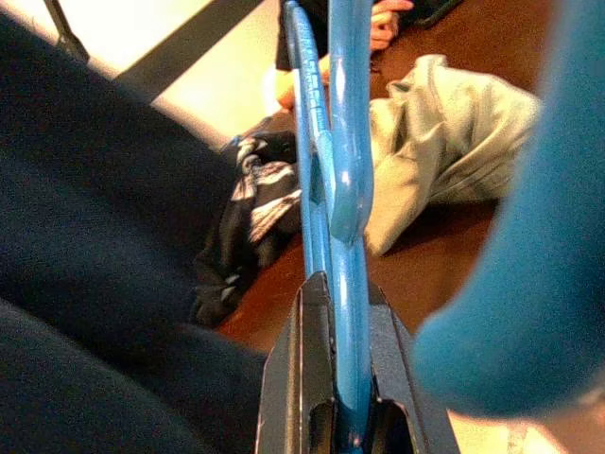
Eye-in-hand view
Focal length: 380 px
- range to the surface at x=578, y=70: 64 millimetres
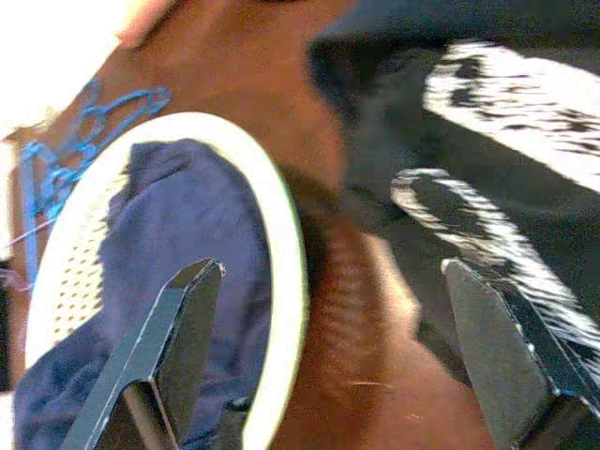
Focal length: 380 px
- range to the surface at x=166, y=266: 277 millimetres
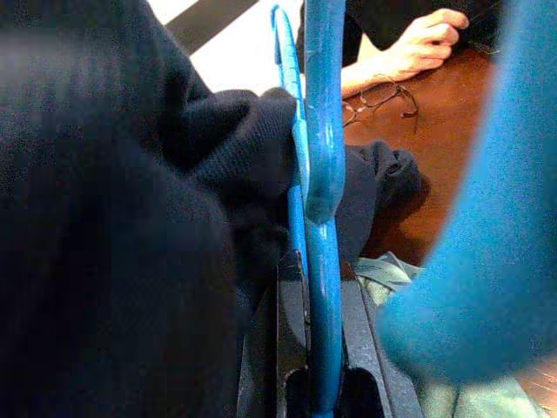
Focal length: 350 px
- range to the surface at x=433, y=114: 408 millimetres
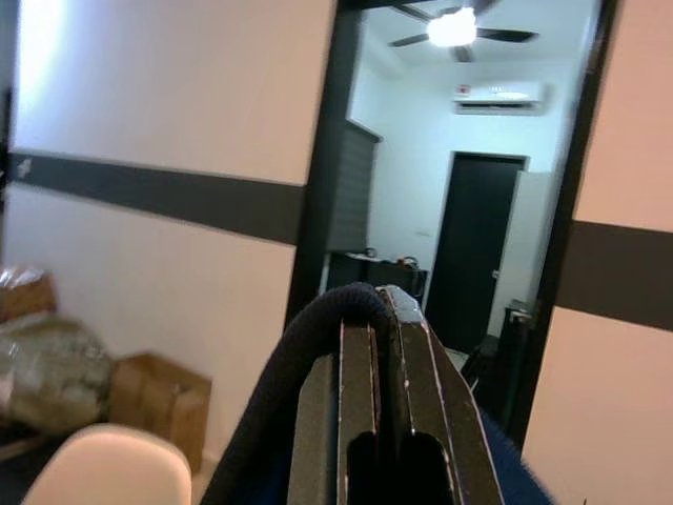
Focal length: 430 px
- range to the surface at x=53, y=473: 680 millimetres
